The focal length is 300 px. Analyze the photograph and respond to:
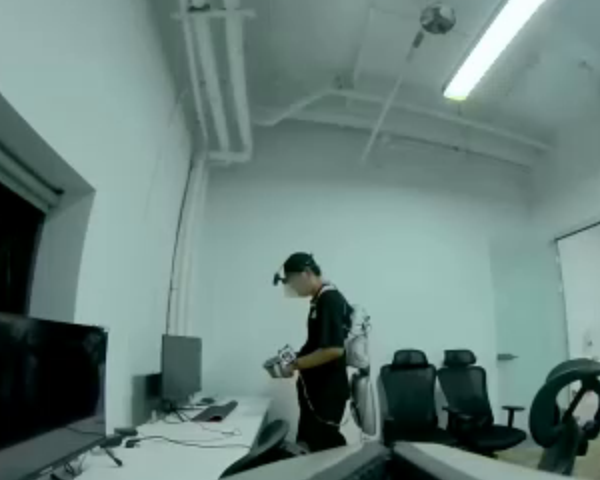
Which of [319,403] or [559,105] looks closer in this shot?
[319,403]

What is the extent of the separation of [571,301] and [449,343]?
4.852 feet

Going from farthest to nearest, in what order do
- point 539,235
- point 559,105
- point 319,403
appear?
1. point 539,235
2. point 559,105
3. point 319,403

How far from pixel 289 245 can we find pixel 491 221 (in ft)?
6.78

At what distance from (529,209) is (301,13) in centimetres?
298.2

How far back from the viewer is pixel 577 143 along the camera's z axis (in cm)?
228.4

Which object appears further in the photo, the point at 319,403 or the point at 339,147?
the point at 339,147

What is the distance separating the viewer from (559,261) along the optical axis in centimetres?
248.9

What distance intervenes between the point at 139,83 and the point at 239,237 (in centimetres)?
136.5

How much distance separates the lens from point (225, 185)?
270.0cm

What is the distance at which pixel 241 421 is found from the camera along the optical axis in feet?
5.07

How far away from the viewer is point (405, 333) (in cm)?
237.6

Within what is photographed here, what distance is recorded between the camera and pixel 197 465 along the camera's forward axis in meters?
0.89

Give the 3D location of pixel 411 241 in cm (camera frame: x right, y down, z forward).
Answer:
(99.3, -0.8, 262.1)

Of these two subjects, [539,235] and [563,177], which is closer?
[563,177]

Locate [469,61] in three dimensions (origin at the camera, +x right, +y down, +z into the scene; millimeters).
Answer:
(908, -1093, 1493)

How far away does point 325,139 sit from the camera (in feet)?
9.49

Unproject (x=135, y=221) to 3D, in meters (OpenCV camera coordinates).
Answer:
(-0.884, -0.117, 1.629)

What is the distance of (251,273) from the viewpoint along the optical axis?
247.9cm

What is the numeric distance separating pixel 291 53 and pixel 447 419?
3275 millimetres

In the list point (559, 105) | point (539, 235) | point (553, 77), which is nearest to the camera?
point (553, 77)

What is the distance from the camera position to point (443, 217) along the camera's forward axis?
8.904 feet

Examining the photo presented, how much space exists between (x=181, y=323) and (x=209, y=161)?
1.29 m
